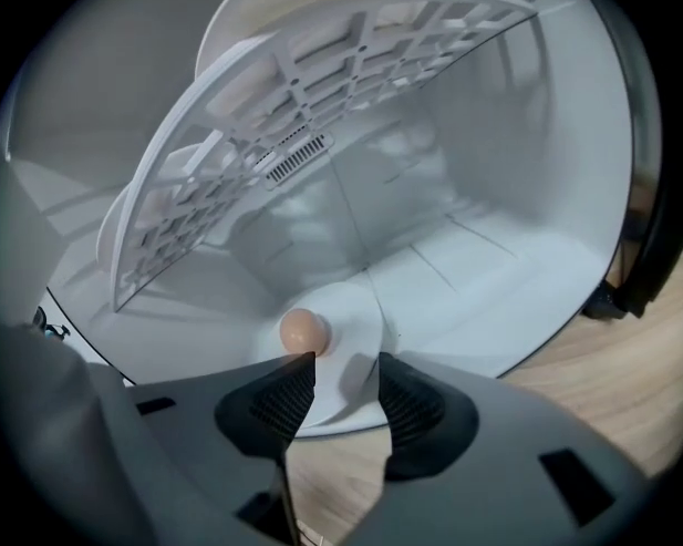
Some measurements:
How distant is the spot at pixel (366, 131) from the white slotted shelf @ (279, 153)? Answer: A straight line from the white slotted shelf @ (279, 153) to the spot at pixel (366, 131) would be 11.0 centimeters long.
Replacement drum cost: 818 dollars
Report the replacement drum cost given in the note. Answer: The replacement drum costs 818 dollars.
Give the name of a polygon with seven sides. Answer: A heptagon
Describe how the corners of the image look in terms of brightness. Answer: The corners are dark, with black vignetting around the view.
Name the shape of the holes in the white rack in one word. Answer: Rectangular
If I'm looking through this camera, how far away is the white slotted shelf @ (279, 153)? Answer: The white slotted shelf @ (279, 153) sits 13.5 centimeters from the camera.
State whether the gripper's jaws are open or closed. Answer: The gripper is open, with a gap between its two jaws.
